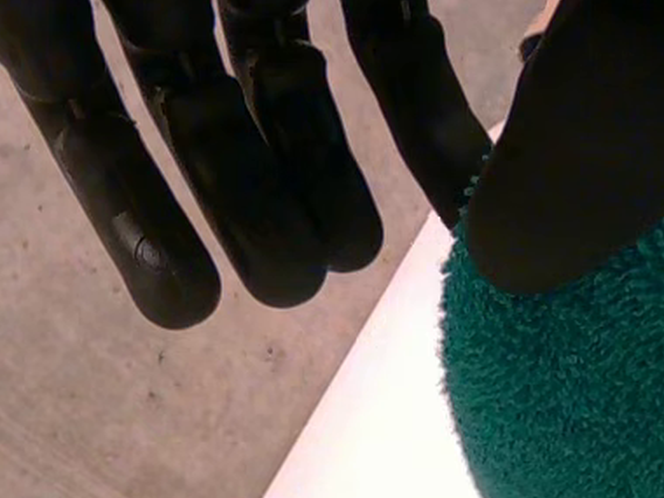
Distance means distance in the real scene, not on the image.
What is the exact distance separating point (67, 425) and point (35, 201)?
8.44 inches

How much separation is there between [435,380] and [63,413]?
0.339 m

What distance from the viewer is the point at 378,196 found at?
2.857 ft

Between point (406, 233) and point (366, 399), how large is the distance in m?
0.289

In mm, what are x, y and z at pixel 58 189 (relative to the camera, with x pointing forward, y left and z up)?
(683, 265, 57)

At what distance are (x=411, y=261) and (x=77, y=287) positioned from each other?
378 millimetres

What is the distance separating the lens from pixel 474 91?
101.4cm

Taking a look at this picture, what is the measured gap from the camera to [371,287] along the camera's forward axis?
828 millimetres

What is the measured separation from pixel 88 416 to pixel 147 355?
0.262ft

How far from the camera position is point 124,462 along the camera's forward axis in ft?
2.085

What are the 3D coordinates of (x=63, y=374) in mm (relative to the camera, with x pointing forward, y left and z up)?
(633, 247, -117)

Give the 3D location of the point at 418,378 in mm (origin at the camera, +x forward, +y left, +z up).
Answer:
(584, -75, -112)

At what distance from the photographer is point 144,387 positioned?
2.179 feet

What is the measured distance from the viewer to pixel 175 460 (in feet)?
2.158

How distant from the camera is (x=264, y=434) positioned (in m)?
0.709

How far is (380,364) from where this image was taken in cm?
68.0

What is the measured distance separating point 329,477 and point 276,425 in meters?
0.141

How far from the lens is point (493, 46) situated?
3.492ft
